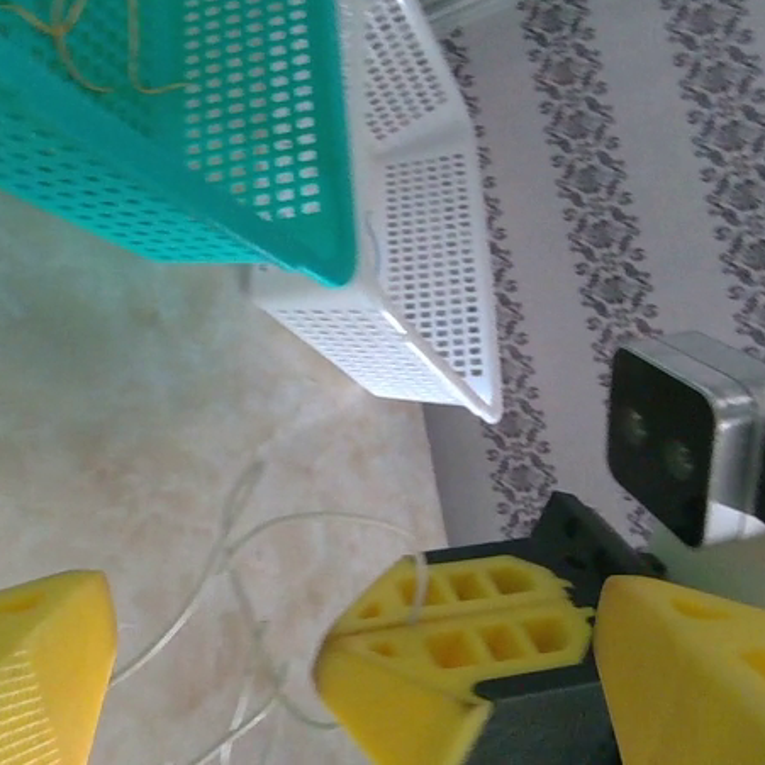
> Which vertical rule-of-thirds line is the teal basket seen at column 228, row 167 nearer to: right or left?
left
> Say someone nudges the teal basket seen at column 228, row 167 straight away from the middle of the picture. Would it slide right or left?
left
